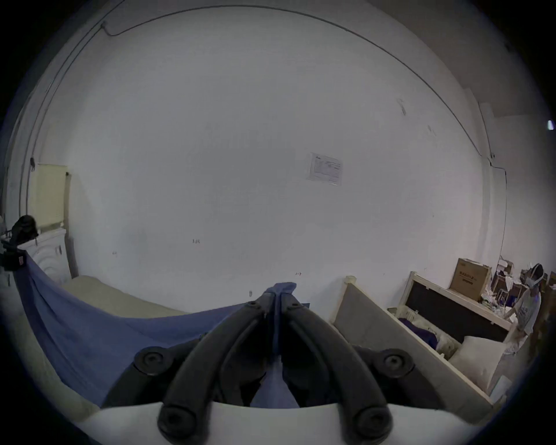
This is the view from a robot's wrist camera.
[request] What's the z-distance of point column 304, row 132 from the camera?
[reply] Roughly 0.850 m.
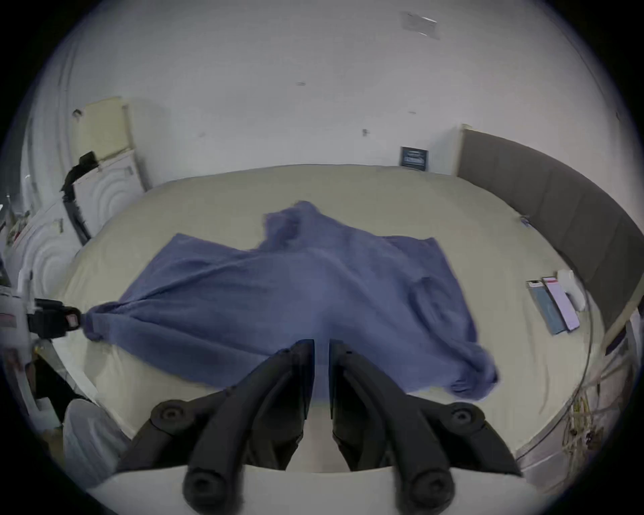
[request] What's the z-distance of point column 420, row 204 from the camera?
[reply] Roughly 0.497 m.
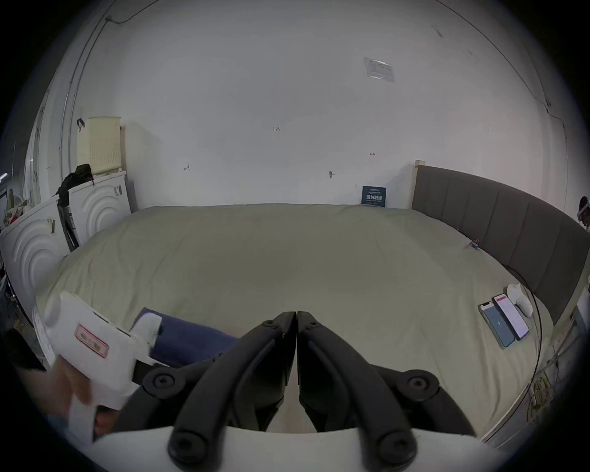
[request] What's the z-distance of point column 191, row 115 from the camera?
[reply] Roughly 0.846 m.
